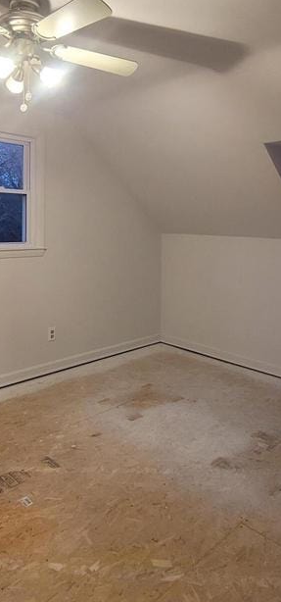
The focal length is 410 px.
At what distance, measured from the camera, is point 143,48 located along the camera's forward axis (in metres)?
2.23

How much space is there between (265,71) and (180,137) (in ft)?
3.53

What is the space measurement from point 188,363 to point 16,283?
78.3 inches

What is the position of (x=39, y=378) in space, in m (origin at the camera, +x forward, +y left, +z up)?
(3.90, 0.94, -0.69)

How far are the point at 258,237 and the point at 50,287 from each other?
2.11 meters

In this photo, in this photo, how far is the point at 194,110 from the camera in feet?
9.40

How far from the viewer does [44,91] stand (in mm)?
3068

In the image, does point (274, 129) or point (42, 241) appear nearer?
point (274, 129)

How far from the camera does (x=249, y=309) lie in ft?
14.1

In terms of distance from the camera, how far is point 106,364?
14.3 feet

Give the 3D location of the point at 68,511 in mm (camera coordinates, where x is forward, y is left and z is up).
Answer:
(2220, 371, -1032)

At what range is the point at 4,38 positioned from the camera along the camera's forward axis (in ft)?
7.19

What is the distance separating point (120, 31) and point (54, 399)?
274 cm

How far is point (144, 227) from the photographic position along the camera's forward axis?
15.3 feet

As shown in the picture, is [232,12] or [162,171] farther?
[162,171]

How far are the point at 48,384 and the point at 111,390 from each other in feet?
1.88

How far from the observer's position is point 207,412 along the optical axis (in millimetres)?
3380

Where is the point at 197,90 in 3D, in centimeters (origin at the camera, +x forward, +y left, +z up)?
(264, -39, 144)

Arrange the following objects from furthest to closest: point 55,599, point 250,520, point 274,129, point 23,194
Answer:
point 23,194 > point 274,129 > point 250,520 > point 55,599

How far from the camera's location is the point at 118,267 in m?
4.48

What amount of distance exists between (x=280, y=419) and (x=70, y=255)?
229 centimetres

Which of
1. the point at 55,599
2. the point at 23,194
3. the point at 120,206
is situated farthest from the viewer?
the point at 120,206

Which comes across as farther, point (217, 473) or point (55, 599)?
point (217, 473)
